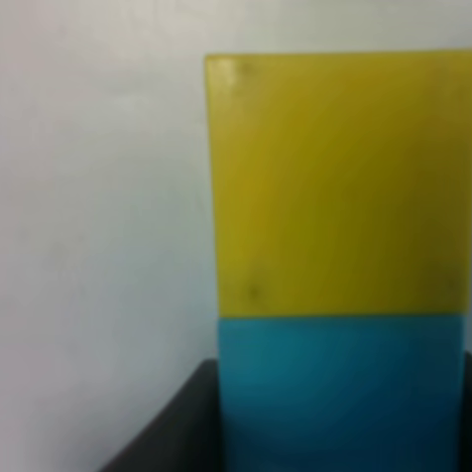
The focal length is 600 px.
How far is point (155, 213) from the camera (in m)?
0.121
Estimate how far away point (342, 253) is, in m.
0.100
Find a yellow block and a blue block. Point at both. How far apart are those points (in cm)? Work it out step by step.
Yellow block: pixel (344, 183), depth: about 9.7 cm
Blue block: pixel (337, 388), depth: about 10.5 cm
Gap across the image: about 3.5 cm
Depth gap = 10.5 - 9.7 = 0.8 cm
Straight-line distance = sqrt(gap across the image^2 + depth gap^2) = sqrt(3.5^2 + 0.8^2) = 3.6 cm
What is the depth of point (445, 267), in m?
0.100
